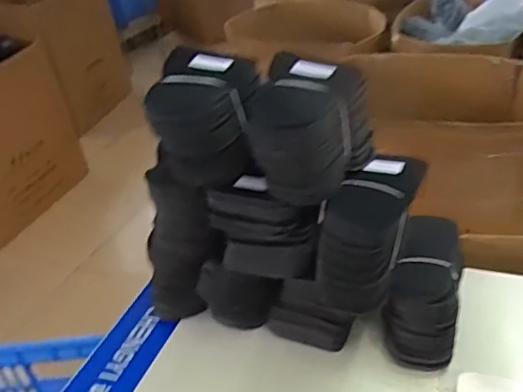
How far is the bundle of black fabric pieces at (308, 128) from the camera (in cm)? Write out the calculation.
Opposite edges: (291, 53), (291, 204)
Physical size ≈ 14.9 cm
Apparent size = 204 - 53 = 151 px
Focal length ≈ 520 px
Distance = focal length × physical size / apparent size = 520 × 14.9 / 151 = 51.3 cm
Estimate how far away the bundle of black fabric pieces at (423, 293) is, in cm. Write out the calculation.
Opposite edges: (430, 216), (413, 369)
Physical size ≈ 17.4 cm
Apparent size = √((430 - 413)² + (369 - 216)²) = 154 px
Distance = focal length × physical size / apparent size = 520 × 17.4 / 154 = 58.8 cm
